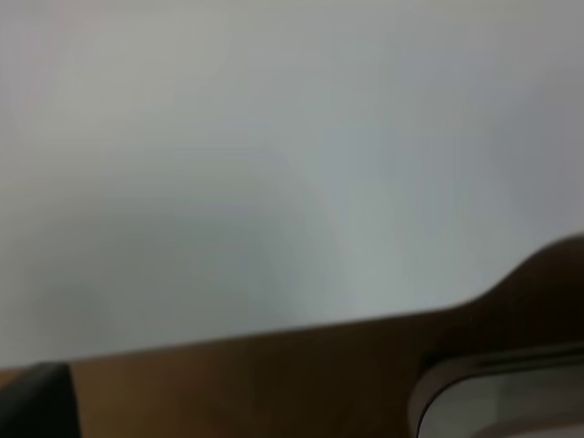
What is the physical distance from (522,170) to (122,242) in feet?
0.600

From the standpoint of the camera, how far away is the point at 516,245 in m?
0.313

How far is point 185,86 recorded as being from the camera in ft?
1.054

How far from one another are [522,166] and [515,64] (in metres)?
0.046

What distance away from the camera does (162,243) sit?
1.047ft

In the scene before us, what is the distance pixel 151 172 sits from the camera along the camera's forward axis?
321mm

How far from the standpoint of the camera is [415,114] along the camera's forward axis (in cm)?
31.8

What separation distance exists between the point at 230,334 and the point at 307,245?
5.3cm

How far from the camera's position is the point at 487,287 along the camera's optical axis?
0.313m

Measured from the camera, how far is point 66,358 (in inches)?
12.53

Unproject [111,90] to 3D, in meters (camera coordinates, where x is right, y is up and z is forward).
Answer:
(-0.080, 0.057, 0.322)

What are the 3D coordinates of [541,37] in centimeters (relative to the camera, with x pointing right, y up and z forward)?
(11.3, 8.2, 31.7)

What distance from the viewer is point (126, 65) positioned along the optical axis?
0.322 m

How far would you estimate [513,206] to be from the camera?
1.031 ft

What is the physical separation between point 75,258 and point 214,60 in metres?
0.108

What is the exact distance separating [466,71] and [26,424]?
10.29 inches

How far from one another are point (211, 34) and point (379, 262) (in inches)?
5.01

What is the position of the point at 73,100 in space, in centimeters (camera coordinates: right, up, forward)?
(-9.7, 5.3, 32.3)
